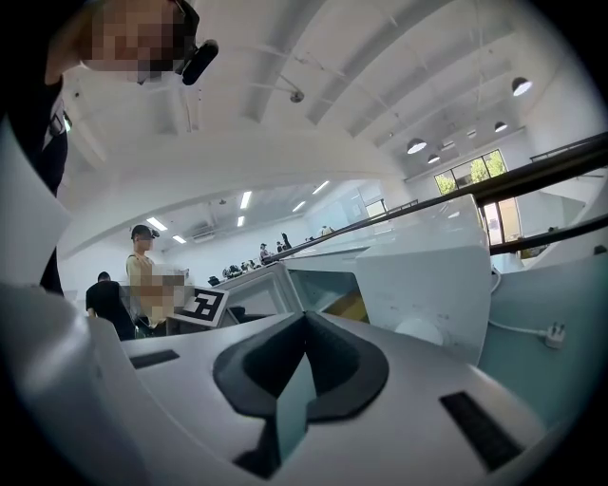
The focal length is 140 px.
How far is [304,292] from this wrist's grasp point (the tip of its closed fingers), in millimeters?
351

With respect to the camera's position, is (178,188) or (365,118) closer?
(178,188)

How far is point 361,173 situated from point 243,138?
2754 mm

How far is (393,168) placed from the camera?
13.116ft

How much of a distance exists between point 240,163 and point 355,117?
2.990 metres

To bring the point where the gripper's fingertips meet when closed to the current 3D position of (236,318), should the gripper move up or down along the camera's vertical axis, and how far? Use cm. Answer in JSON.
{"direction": "down", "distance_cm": 3.7}

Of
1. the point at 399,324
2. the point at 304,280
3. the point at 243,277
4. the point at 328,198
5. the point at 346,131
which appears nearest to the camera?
the point at 399,324

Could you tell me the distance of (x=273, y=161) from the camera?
2.256 m

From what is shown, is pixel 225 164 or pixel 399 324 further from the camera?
pixel 225 164

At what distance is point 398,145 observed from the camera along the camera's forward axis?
3.689 meters

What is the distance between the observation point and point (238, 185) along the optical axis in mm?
1972

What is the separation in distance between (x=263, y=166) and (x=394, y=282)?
8.421ft

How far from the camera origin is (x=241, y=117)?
1982 mm

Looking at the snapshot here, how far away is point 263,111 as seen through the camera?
6.317 ft

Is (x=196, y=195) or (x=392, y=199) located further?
(x=392, y=199)

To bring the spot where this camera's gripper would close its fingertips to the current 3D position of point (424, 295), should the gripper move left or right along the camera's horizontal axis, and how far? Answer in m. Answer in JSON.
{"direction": "right", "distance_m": 0.085}

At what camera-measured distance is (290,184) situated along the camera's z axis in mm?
2458

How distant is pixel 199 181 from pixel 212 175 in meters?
0.206

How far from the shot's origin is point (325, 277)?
0.503 meters

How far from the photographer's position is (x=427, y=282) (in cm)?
7.3

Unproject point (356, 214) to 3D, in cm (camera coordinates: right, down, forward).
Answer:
(165.8, -91.3, 448.4)

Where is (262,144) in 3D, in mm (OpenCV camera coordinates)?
(-756, -1732, 2188)

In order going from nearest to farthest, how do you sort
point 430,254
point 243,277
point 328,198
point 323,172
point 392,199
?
point 430,254 < point 243,277 < point 323,172 < point 392,199 < point 328,198

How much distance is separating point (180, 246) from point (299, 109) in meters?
5.263

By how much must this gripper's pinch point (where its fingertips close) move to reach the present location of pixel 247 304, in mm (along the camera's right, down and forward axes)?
(-165, 128, 284)

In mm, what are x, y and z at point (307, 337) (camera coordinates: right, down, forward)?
(1, 71, 96)

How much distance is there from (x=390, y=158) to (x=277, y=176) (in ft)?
13.496
